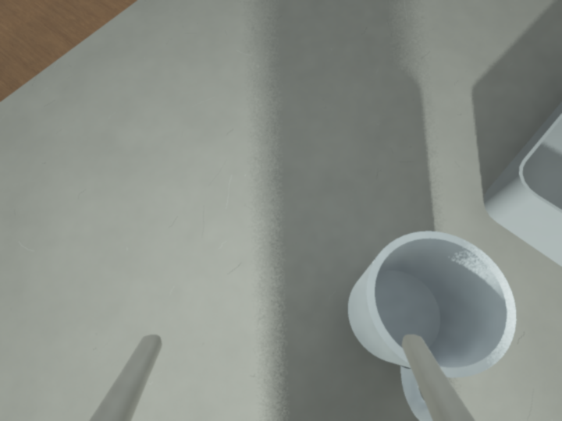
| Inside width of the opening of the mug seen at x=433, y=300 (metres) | 0.07 |
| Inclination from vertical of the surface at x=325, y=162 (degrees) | 90 |
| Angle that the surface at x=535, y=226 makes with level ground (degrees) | 90 |
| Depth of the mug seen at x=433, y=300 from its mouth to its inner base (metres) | 0.09 |
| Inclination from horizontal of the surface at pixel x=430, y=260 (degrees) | 90 |
